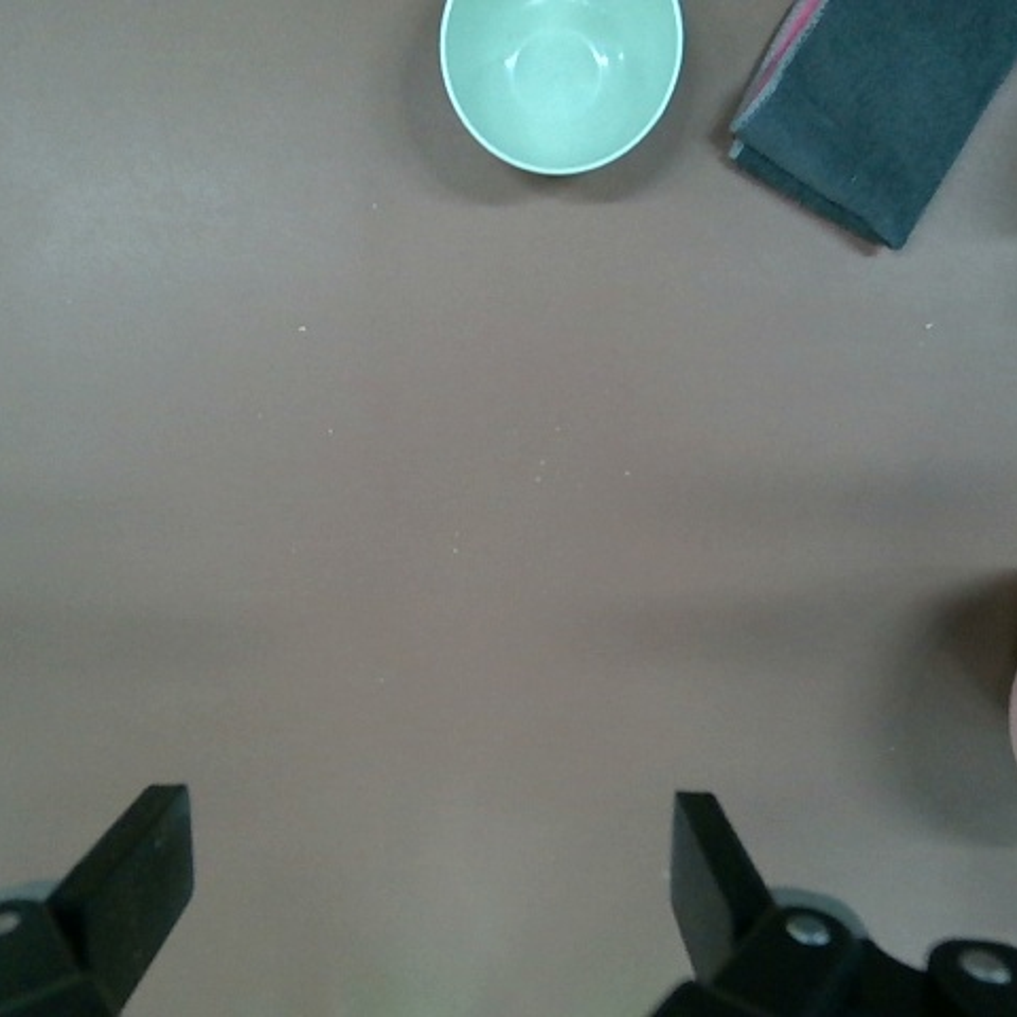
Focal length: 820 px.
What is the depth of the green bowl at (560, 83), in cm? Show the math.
Real size ≈ 11.4 cm
Opposite edges: (448, 87), (672, 87)
Size in the image = 672 − 448 = 224 px
Depth = focal length × real size ÷ size in the image = 820 × 11.4 ÷ 224 = 41.7 cm
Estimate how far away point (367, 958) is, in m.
0.591
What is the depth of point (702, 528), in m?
0.510
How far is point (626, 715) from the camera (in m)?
0.541
